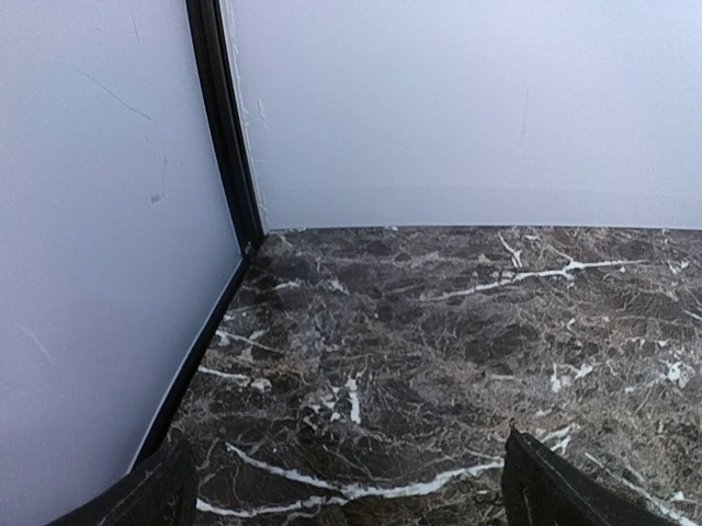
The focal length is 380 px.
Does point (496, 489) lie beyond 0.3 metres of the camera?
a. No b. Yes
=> a
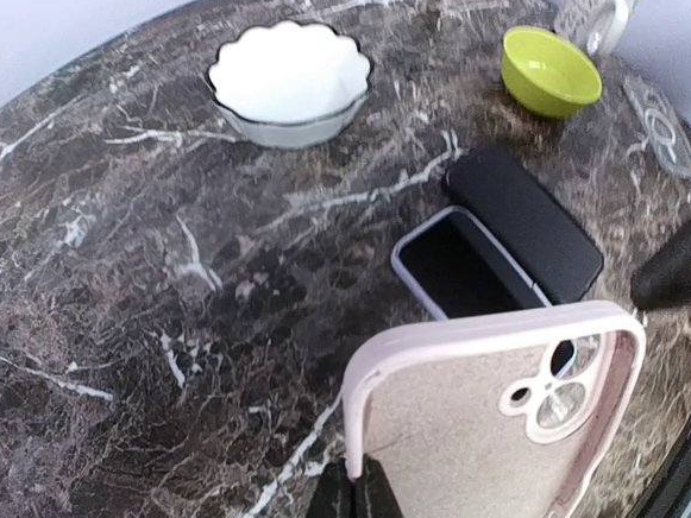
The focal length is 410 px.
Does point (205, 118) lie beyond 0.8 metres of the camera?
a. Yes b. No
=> b
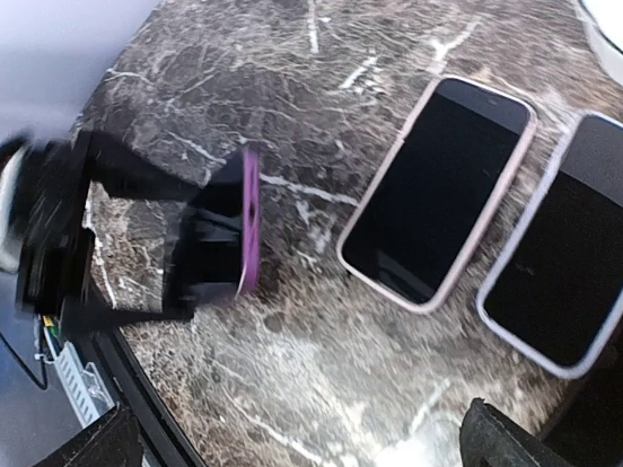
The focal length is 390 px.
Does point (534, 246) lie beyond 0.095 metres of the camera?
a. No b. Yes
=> b
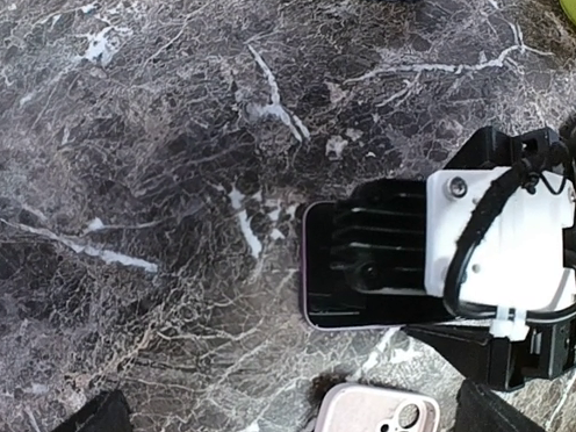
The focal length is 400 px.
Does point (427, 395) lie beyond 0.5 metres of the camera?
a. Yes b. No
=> b
